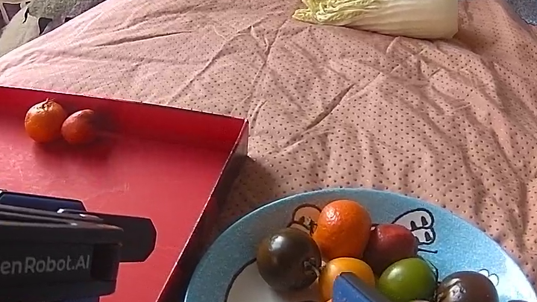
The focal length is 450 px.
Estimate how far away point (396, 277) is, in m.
0.235
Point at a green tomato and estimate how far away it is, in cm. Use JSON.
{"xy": [409, 279], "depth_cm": 23.1}
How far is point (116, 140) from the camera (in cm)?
37.5
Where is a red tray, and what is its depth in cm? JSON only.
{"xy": [164, 164], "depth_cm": 34.6}
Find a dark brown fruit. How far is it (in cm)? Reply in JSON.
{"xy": [288, 257], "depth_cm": 24.5}
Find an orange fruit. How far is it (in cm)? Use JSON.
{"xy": [342, 232], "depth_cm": 25.1}
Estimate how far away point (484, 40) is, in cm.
46.7
